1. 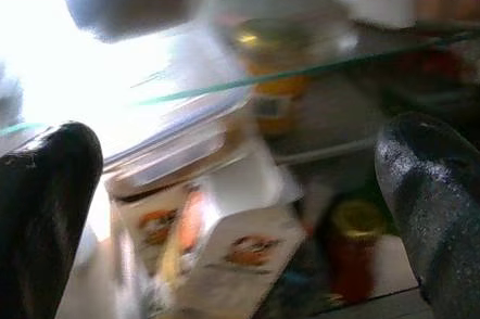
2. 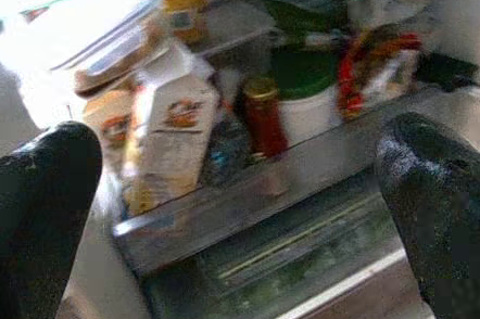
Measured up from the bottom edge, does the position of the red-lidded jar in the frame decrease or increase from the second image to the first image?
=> Decrease
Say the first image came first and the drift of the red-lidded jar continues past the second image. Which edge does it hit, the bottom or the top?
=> The top
